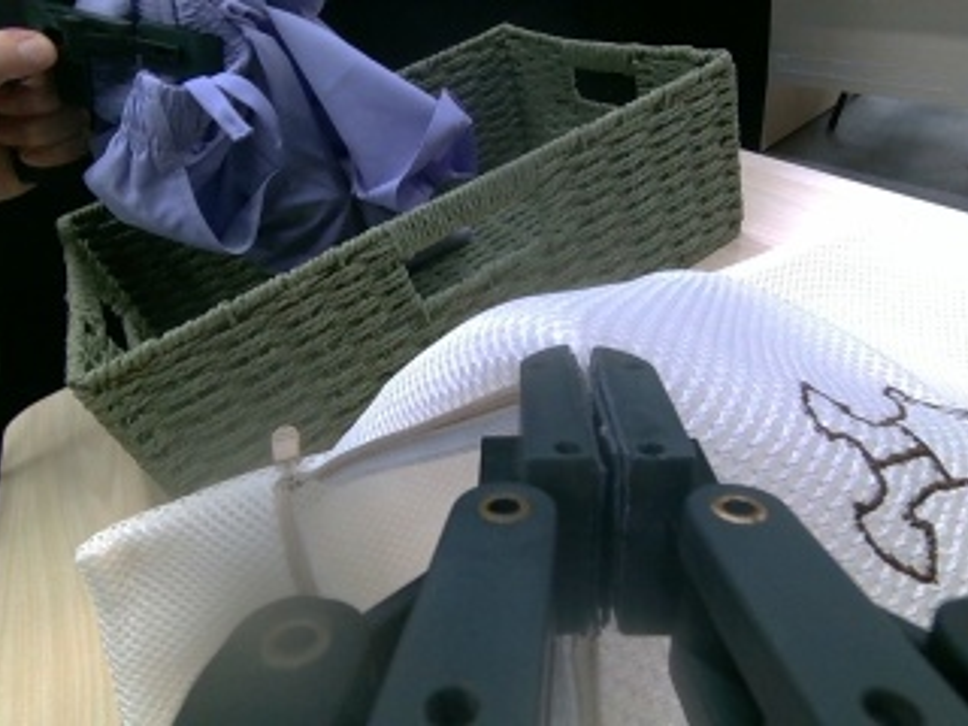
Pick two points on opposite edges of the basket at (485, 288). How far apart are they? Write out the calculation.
True size ≈ 37.2 cm
Opposite edges: (75, 384), (737, 94)
Size in pixels = √((737 - 75)² + (384 - 94)²) = 723 px
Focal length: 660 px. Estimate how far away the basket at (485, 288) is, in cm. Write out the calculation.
Depth = focal length · true size / size in pixels = 660 · 37.2 / 723 = 34.0 cm
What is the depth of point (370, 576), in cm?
14.3
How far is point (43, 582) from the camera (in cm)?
35.9
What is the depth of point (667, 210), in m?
0.40
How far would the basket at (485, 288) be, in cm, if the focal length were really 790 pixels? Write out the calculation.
Depth = focal length · true size / size in pixels = 790 · 37.2 / 723 = 40.6 cm
